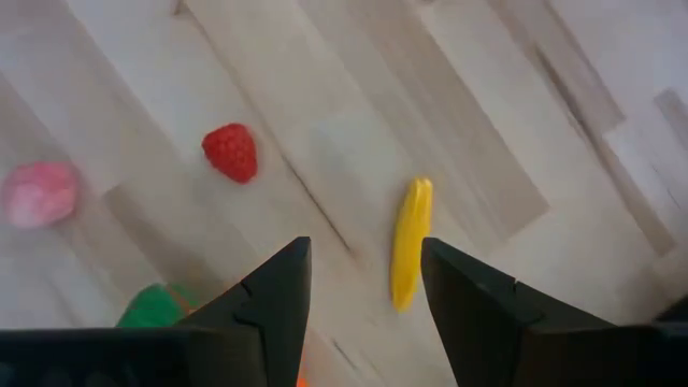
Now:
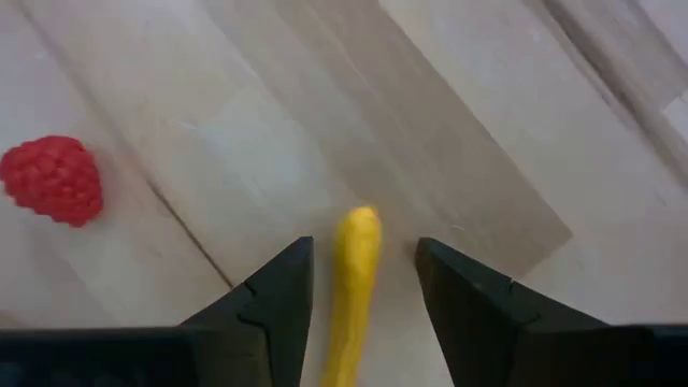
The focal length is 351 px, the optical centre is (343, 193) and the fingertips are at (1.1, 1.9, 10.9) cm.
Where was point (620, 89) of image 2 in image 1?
[581, 118]
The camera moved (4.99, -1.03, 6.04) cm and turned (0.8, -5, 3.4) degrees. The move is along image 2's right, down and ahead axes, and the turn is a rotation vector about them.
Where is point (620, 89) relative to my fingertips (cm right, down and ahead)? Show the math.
In image 1: (581, 118)
Lens distortion: small, but the parallax is too slight for a reliable depth
Depth ≈ 10.7 cm
Right of the camera ≈ 8.6 cm
Down from the camera ≈ -3.2 cm
From the fingertips = (right, down, depth) − fingertips = (8.6, -3.2, 10.7) − (1.1, 1.9, 10.9) = (7.5, -5.1, -0.2) cm
Between the fingers? no
